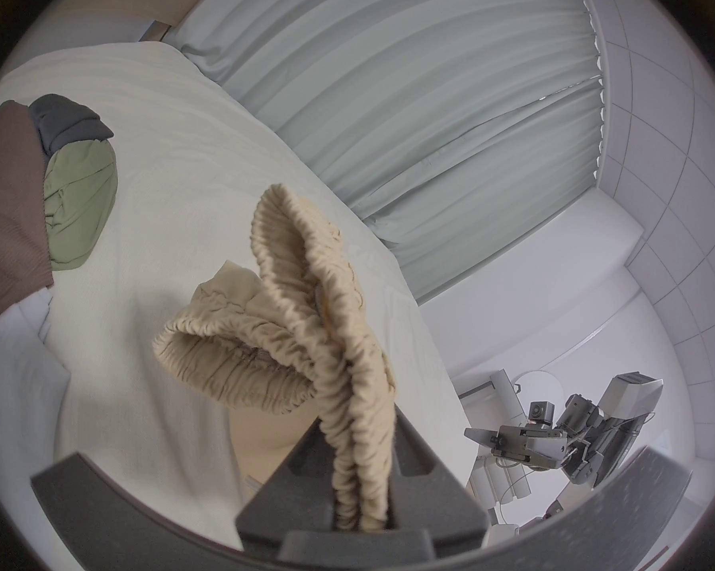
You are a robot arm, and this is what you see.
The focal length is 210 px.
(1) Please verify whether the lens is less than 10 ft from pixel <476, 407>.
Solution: Yes
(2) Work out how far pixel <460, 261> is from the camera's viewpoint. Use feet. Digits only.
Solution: 6.1
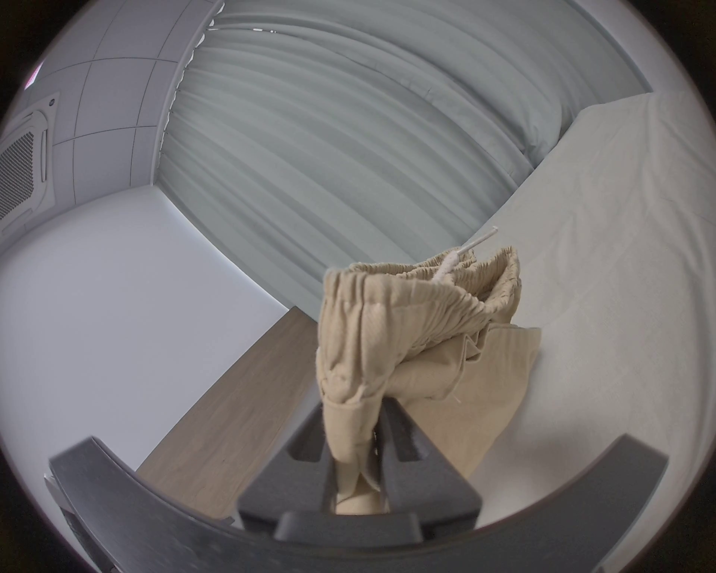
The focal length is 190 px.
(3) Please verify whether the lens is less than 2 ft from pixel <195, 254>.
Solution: No
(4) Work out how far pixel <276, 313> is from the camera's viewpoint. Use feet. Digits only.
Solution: 4.3
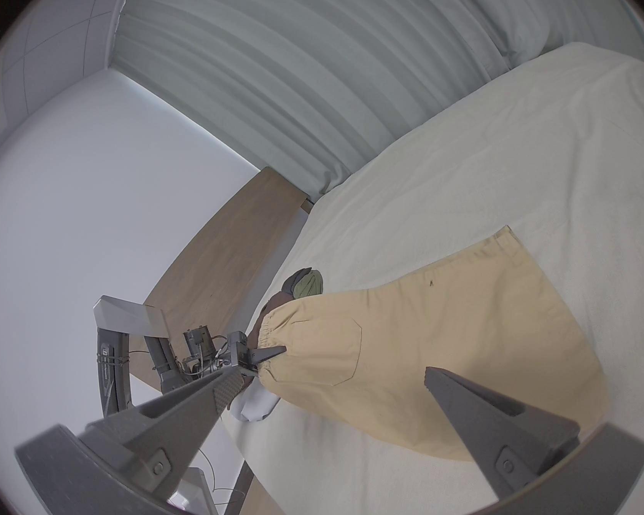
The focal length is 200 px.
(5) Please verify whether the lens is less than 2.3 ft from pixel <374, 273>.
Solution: Yes
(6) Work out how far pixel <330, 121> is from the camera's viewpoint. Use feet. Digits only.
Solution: 3.5
